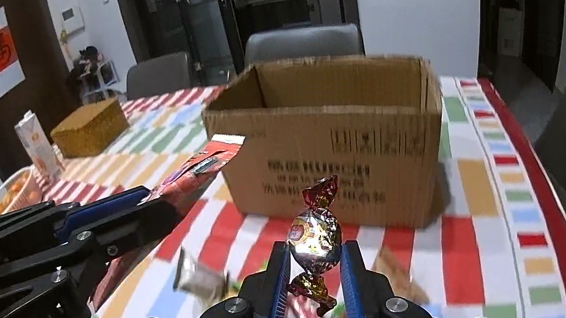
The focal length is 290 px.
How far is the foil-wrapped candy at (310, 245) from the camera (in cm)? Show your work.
Real size ≈ 2.1 cm
Endpoints: (289, 246), (341, 245)
Size in the image = √((341 − 289)² + (246 − 245)²) = 52 px
Distance = focal length × real size / size in the image = 290 × 2.1 / 52 = 11.7 cm
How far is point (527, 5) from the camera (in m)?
2.186
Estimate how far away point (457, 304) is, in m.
0.230
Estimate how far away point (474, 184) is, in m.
0.345
